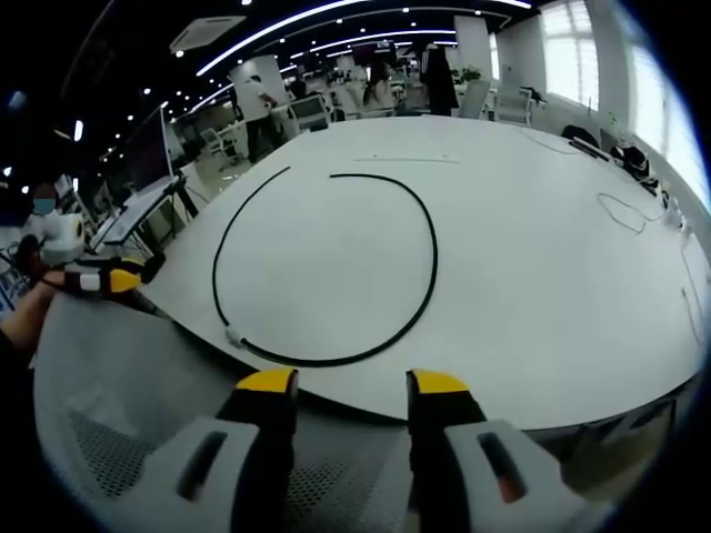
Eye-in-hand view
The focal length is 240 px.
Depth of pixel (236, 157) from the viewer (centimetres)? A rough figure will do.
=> 410 centimetres
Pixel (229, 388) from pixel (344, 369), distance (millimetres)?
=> 149 millimetres
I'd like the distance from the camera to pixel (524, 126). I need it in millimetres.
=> 1942 millimetres
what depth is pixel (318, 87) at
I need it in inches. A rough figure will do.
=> 110 inches
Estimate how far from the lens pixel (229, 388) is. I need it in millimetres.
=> 231 millimetres
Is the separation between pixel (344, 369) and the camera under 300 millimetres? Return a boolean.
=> true
